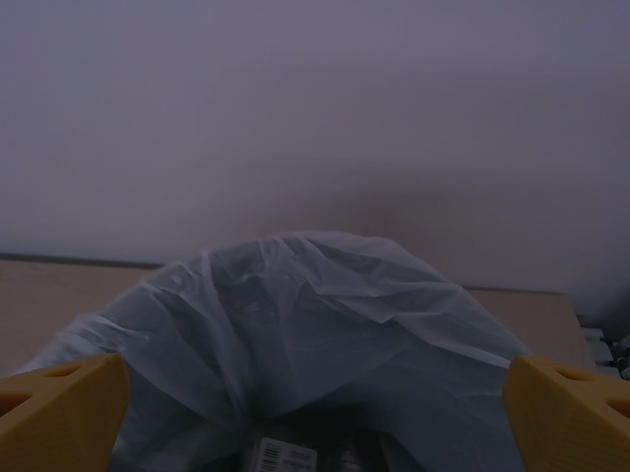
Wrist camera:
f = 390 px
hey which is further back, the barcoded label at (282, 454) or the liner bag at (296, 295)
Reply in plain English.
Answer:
The barcoded label, I'd say.
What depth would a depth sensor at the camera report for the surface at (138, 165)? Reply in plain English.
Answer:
The camera is 42.5 cm from the surface at (138, 165).
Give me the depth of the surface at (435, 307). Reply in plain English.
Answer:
About 18.8 cm.
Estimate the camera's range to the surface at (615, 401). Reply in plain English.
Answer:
Roughly 7.0 cm.
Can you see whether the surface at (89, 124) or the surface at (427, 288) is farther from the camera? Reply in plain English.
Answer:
That would be the surface at (89, 124).
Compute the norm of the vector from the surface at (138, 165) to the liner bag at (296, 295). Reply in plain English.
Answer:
About 30.0 cm, straight-line.
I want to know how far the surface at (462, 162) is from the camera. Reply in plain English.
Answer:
The camera is 36.9 cm from the surface at (462, 162).
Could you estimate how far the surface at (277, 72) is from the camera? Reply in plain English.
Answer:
Somewhere near 32.4 cm.
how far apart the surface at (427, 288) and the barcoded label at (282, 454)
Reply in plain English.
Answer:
Approximately 20.9 cm.
